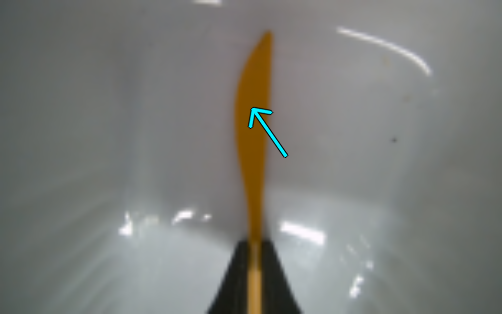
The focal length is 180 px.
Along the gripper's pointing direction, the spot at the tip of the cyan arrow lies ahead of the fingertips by 12 mm.
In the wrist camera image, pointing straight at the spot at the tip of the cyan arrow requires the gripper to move up.
